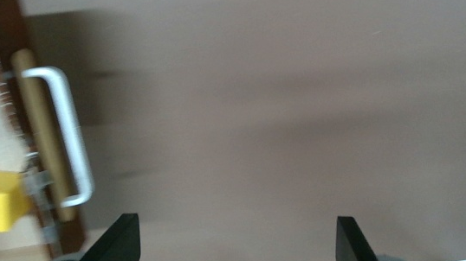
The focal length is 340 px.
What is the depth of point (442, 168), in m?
0.616
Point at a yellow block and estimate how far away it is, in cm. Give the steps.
Pixel: (6, 200)
Edges: (7, 172), (7, 230)
Span in pixels = 230 − 172 = 58 px
True span ≈ 6.7 cm
Distance from the camera = focal length × true span / span in pixels = 340 × 6.7 / 58 = 39.3 cm
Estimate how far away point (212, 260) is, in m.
0.621
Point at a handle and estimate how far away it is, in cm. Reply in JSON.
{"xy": [55, 77], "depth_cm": 35.6}
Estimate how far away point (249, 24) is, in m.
0.512
